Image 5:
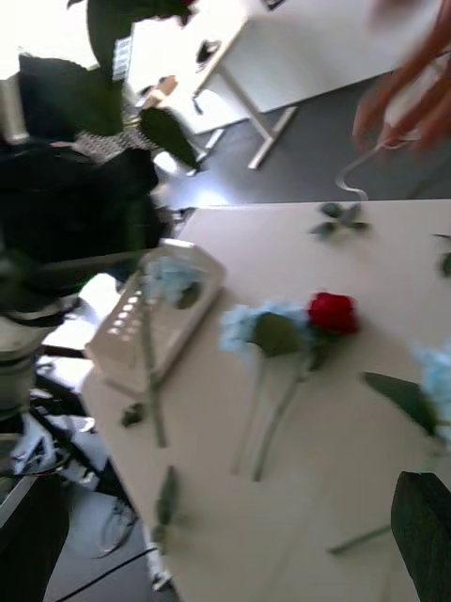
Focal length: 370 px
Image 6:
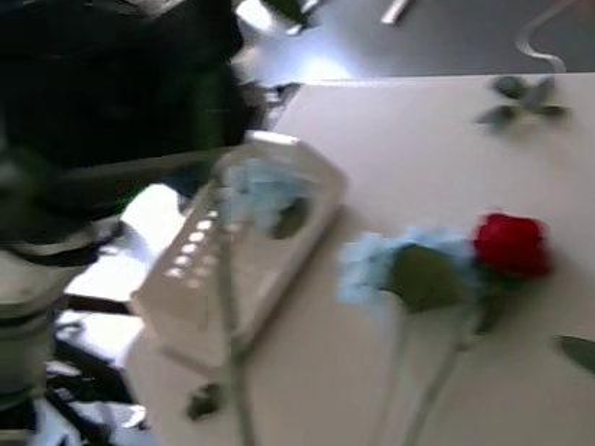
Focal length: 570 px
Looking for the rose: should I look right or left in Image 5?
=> right
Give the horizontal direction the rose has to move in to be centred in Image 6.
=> left
